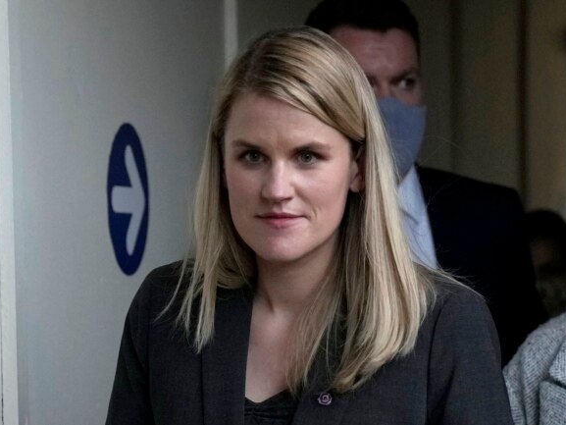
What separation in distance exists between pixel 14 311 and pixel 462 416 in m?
1.34

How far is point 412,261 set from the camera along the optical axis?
12.5 feet

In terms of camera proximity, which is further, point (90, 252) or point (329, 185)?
point (90, 252)

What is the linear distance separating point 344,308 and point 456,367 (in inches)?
12.7

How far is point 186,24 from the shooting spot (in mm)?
6323

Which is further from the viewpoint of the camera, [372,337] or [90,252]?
[90,252]

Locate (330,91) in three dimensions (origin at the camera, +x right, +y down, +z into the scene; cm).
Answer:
(7, -19, 359)

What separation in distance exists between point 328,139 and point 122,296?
2045 mm

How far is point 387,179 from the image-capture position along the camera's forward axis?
3.78m

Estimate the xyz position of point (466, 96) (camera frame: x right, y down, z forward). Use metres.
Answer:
(0.83, -0.52, 10.20)

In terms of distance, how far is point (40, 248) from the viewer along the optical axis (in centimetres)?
470

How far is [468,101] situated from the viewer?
33.5 feet

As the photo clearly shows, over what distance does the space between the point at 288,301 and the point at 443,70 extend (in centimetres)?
641

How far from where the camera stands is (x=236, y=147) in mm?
3650

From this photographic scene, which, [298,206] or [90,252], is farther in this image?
[90,252]

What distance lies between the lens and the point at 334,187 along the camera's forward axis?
11.8 feet

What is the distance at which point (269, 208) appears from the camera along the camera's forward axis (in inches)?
141

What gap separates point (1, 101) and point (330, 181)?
3.58ft

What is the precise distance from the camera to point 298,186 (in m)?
3.54

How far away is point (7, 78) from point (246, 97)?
36.8 inches

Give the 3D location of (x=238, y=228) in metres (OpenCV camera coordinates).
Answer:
(-0.07, 0.03, 3.72)
